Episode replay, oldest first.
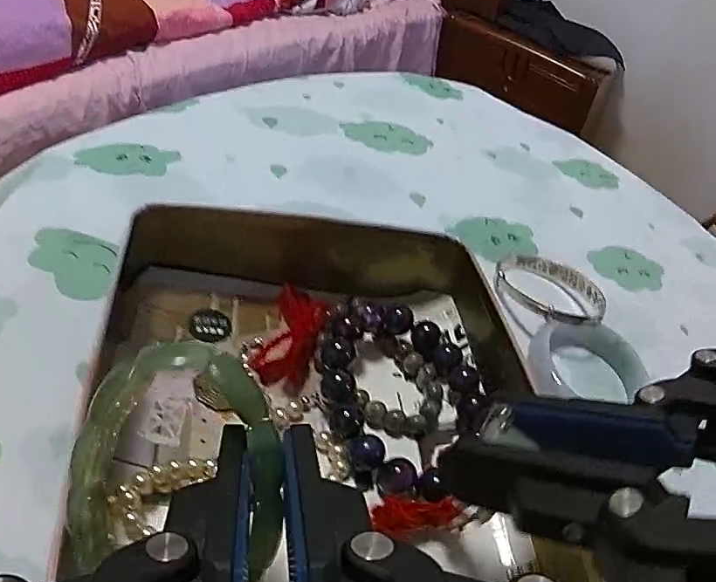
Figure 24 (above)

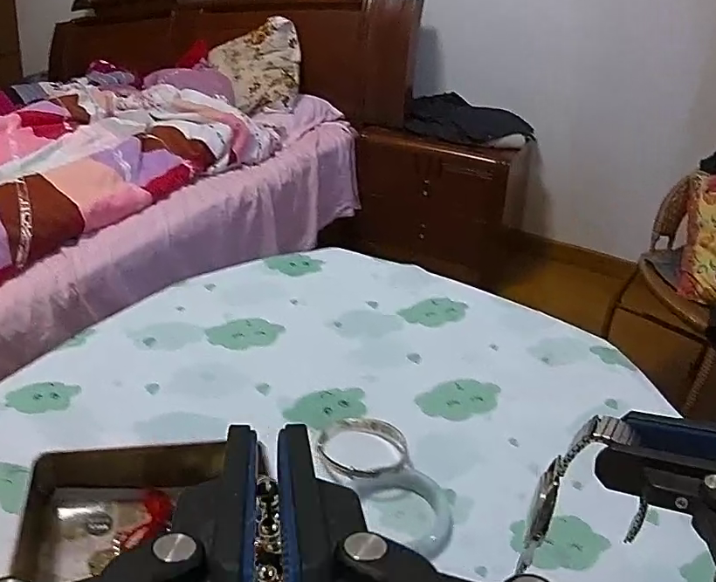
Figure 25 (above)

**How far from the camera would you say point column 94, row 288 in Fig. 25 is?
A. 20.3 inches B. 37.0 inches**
B

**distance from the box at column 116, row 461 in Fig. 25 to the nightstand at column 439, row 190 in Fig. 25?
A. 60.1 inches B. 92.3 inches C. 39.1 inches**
A

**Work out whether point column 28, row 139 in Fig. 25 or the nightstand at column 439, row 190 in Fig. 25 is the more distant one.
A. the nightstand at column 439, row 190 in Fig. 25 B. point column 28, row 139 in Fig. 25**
A

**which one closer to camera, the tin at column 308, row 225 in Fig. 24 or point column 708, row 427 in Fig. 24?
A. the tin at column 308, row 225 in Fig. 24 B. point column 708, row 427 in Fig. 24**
B

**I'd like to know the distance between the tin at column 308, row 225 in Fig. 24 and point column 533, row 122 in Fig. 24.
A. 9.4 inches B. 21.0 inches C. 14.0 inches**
C

